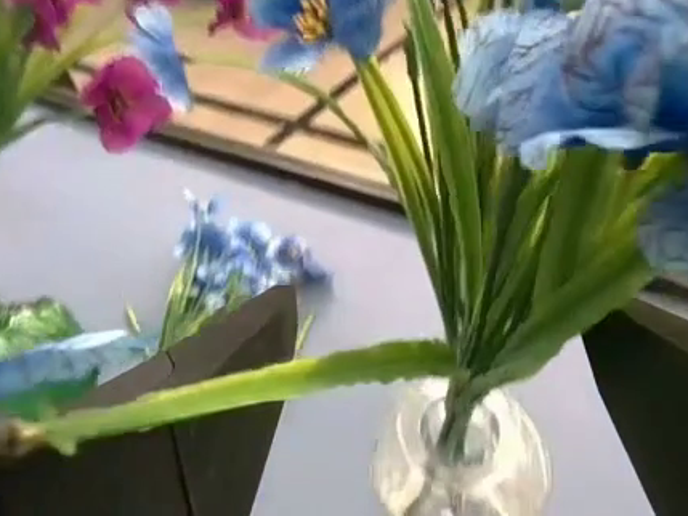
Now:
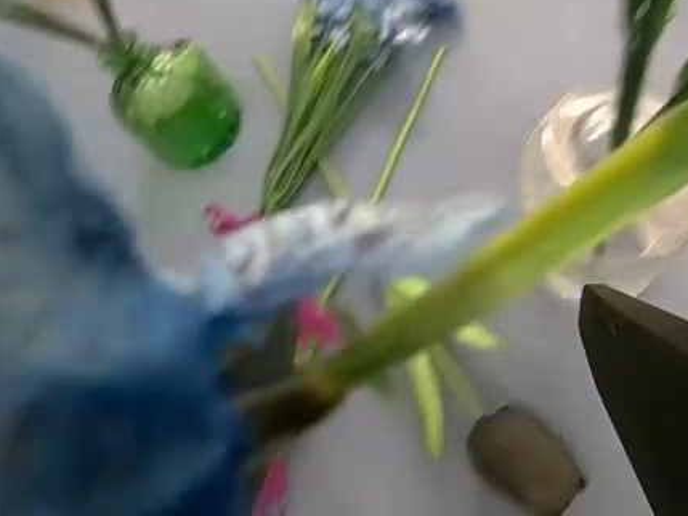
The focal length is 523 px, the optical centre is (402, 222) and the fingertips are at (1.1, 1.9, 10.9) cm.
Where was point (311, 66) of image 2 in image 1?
[183, 327]
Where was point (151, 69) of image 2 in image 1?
[5, 329]
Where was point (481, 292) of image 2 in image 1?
out of view
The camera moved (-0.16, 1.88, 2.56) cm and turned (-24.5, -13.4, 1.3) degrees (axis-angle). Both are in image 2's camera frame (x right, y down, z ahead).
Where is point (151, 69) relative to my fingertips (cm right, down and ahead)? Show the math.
In image 1: (5, 329)
Lens distortion: small, but the parallax is too slight for a reliable depth
Estimated depth ~ 29.6 cm
Right of the camera = (x - centre x) * depth / focal length = (151 - 402) * 29.6 / 523 = -14.2 cm
Down from the camera = (y - centre y) * depth / focal length = (69 - 222) * 29.6 / 523 = -8.7 cm
Offset = (right, down, depth) - fingertips = (-14.2, -8.7, 29.6) - (1.1, 1.9, 10.9) = (-15.3, -10.6, 18.7) cm
Between the fingers? no
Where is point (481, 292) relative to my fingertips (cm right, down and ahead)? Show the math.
In image 1: out of view, so can't triangulate
Estimated depth ~ 10.6 cm
Right of the camera = (x - centre x) * depth / focal length = (481 - 402) * 10.6 / 523 = 1.6 cm
Down from the camera = (y - centre y) * depth / focal length = (292 - 222) * 10.6 / 523 = 1.4 cm
Offset = (right, down, depth) - fingertips = (1.6, 1.4, 10.6) - (1.1, 1.9, 10.9) = (0.5, -0.5, -0.3) cm
Between the fingers? yes
